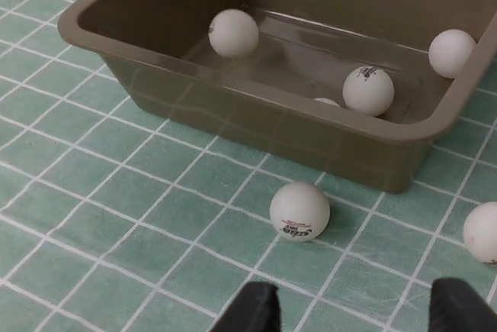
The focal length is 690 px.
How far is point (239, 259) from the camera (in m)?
0.462
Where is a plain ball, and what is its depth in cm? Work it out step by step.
Position in the image: (495, 227)
Edges: (495, 202), (495, 264)
Apparent size = 264 - 202 = 62 px
Actual size ~ 3.9 cm
Depth = focal length * actual size / apparent size = 690 * 3.9 / 62 = 43.4 cm
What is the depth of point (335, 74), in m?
0.597
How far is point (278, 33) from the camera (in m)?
0.644
